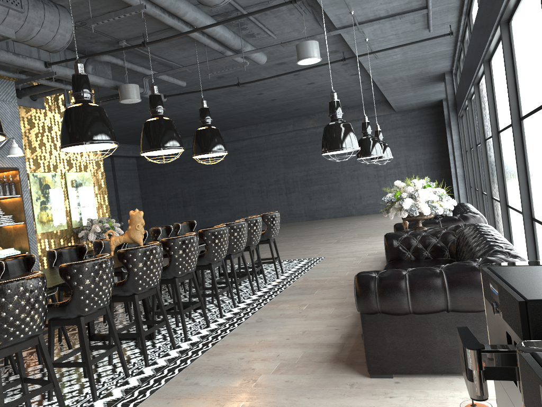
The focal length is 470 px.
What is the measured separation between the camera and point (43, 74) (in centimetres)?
673

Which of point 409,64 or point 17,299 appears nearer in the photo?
point 17,299

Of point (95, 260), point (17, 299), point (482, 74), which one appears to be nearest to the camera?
point (17, 299)

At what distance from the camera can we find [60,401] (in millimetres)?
3329

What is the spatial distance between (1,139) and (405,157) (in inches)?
635

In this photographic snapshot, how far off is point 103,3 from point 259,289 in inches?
182

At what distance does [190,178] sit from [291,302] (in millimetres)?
16062

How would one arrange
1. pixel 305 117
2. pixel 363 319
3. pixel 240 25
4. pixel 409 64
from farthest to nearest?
pixel 305 117
pixel 409 64
pixel 240 25
pixel 363 319

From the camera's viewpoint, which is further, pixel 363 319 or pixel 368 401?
pixel 363 319

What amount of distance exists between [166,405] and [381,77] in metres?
9.65

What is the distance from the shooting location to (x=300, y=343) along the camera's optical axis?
14.4 ft

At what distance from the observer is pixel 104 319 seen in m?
6.21

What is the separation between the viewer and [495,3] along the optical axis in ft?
13.3

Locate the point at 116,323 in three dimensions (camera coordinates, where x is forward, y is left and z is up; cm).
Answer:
(608, 200, -161)

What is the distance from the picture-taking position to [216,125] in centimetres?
1882

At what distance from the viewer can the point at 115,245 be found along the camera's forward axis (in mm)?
5577

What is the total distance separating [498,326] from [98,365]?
4348 mm

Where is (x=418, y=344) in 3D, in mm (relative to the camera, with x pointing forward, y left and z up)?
(3306, -1038, -1023)

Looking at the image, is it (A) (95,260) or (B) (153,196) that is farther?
(B) (153,196)

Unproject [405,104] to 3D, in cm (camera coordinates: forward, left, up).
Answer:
(1619, -465, 326)

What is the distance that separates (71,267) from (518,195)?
4.24 m

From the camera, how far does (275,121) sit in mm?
19735

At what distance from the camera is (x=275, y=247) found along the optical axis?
8050 mm
